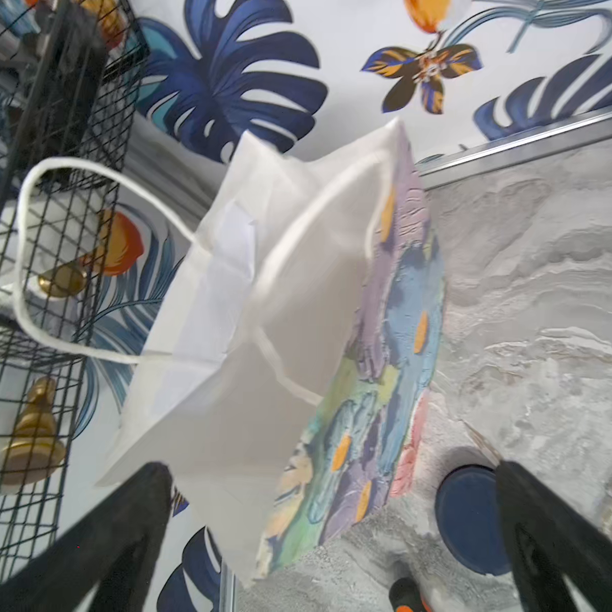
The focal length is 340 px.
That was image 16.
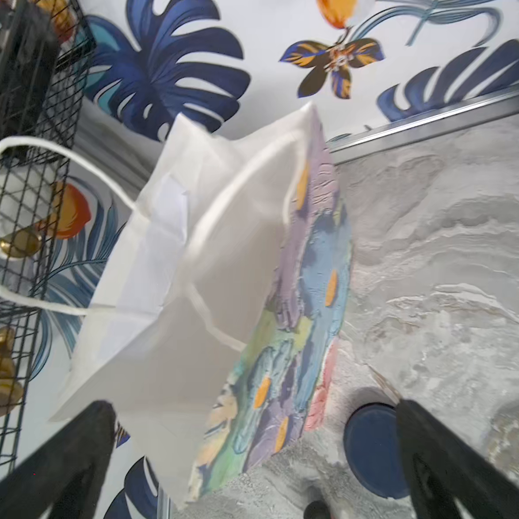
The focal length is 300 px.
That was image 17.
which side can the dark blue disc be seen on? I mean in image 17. right
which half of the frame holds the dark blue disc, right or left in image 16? right
